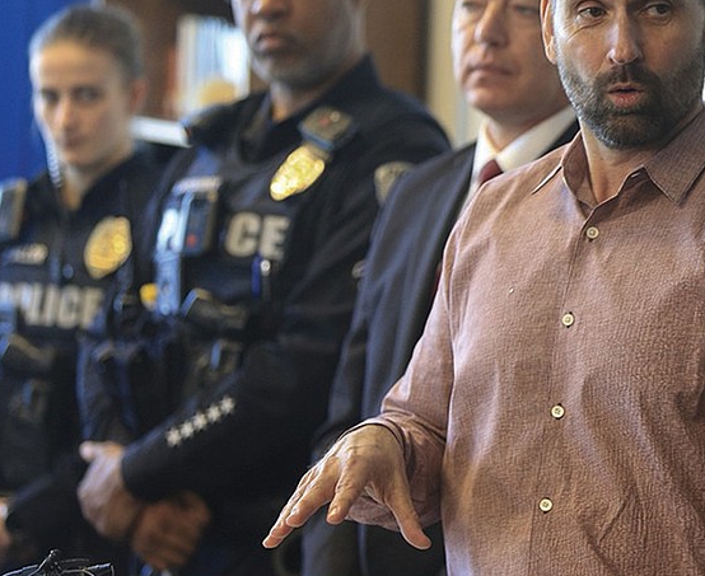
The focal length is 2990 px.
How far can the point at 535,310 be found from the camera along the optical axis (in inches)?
118

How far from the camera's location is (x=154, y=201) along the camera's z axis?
560 centimetres

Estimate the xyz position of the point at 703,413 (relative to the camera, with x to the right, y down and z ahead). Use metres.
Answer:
(0.33, 0.12, 2.81)

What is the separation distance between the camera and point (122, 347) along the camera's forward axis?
5303 millimetres

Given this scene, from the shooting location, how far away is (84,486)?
5.29 metres

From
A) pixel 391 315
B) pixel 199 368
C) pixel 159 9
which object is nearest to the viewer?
pixel 391 315

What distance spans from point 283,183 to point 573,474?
7.03 feet

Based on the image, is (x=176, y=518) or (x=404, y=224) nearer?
(x=404, y=224)

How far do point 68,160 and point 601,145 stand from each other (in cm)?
292

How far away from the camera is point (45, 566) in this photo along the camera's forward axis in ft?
9.50

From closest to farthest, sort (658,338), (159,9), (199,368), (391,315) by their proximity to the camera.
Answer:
(658,338)
(391,315)
(199,368)
(159,9)

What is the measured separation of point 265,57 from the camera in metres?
5.14

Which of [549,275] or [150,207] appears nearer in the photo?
[549,275]

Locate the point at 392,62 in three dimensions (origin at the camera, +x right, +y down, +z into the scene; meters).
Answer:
(0.08, -0.44, 5.90)

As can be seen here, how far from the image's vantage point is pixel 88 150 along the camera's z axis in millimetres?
5853

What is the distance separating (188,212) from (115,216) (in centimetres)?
75

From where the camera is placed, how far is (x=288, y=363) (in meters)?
4.80

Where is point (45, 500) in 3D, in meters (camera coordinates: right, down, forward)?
(-0.56, 0.39, 5.47)

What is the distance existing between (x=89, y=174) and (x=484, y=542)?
9.87ft

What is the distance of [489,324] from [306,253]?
186cm

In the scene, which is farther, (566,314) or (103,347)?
(103,347)

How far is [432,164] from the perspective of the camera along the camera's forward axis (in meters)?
4.38

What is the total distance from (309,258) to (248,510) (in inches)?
17.9
